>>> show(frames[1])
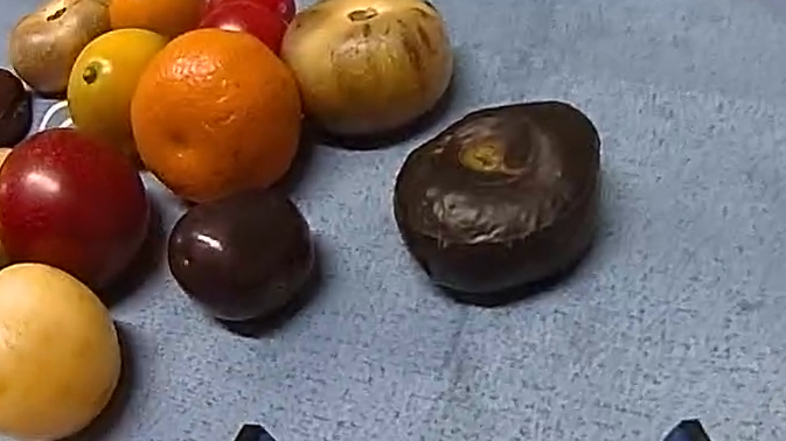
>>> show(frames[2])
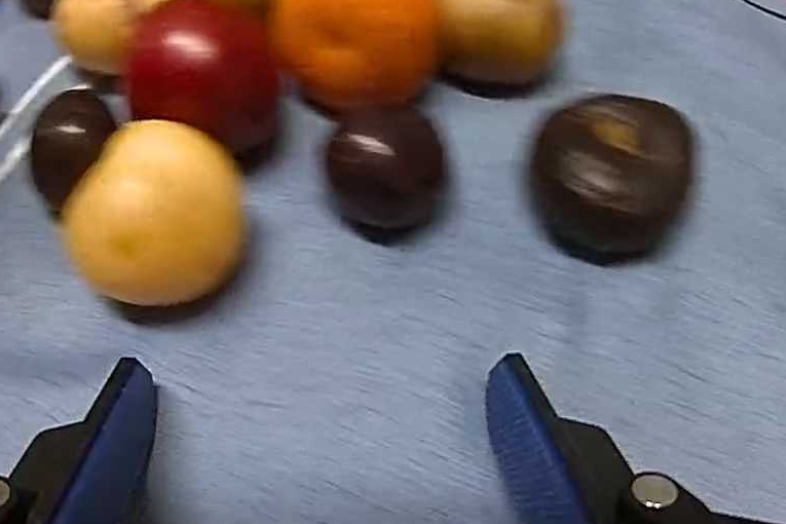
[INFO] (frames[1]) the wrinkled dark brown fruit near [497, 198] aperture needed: 4.4 cm.
